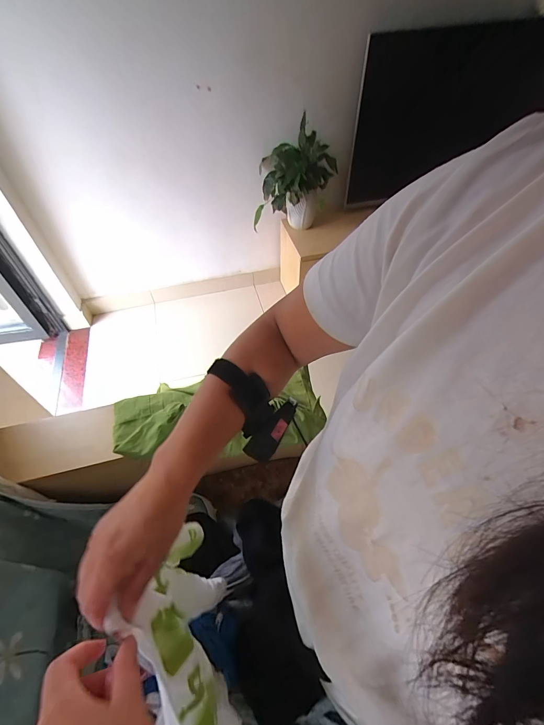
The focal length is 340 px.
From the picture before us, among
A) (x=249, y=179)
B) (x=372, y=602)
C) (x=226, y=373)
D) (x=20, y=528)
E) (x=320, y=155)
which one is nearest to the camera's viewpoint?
(x=372, y=602)

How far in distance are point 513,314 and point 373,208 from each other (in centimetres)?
164.8

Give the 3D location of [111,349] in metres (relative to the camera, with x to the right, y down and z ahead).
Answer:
(-0.822, -0.068, 1.757)

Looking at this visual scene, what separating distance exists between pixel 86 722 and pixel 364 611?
186 millimetres

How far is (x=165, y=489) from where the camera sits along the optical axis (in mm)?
288

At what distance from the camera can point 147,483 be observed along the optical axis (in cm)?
29.3

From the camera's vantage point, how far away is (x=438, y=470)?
198 millimetres

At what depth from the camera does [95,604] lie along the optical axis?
0.845ft

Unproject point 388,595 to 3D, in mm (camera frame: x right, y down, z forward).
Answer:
(75, 150, 221)

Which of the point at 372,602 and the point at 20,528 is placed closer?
the point at 372,602

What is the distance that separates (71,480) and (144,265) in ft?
3.74

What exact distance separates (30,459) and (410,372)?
2.604 feet

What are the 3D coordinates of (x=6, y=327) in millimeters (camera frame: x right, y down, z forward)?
(-1193, -159, 1539)

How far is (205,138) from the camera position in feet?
3.49

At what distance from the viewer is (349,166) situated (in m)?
1.41

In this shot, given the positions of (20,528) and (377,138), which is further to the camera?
(377,138)

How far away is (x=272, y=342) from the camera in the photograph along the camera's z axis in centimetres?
36.0

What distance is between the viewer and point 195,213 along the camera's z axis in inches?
55.47

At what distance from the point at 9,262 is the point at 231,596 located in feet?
4.84

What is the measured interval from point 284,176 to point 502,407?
1391 mm

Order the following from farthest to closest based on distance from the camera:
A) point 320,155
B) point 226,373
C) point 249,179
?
point 249,179 > point 320,155 > point 226,373

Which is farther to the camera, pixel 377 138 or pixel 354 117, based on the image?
pixel 377 138

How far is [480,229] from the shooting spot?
192 mm
